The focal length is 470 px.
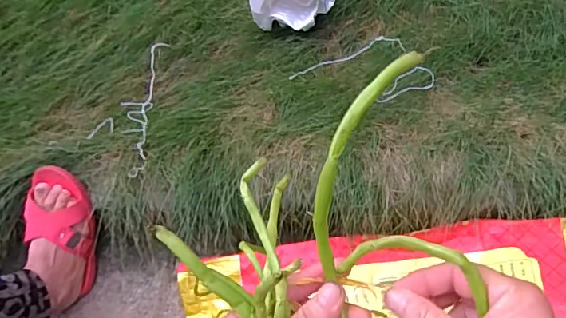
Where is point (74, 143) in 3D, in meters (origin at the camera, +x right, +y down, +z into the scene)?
(-0.333, -0.028, 0.829)

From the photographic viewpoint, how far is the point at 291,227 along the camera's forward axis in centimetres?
76.8

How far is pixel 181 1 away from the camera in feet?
3.48

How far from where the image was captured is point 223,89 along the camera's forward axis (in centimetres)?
93.6

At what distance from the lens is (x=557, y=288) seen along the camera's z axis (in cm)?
67.1

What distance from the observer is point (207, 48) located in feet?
3.31

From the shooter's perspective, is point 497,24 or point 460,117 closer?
point 460,117

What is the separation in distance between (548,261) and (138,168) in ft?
2.16

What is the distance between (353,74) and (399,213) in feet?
1.02

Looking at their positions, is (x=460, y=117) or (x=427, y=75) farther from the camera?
(x=427, y=75)

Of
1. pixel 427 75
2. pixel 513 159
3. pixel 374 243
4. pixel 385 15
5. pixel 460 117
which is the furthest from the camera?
pixel 385 15

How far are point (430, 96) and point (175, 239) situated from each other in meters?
0.63

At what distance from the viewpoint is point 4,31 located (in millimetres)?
1127

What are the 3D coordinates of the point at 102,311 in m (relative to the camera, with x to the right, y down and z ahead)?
(-0.303, 0.261, 0.881)

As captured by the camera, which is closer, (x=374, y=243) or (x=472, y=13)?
(x=374, y=243)

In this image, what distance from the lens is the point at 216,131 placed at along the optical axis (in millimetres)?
823

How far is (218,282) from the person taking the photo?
1.017 ft

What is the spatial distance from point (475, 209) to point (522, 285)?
0.44 metres

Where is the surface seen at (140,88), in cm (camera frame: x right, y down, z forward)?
(-27.8, -14.5, 99.8)

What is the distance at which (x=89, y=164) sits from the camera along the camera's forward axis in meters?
0.83

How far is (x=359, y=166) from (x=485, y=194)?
192 mm

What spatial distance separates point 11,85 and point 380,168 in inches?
31.41

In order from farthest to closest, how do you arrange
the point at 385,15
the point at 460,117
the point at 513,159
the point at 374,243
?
the point at 385,15 → the point at 460,117 → the point at 513,159 → the point at 374,243
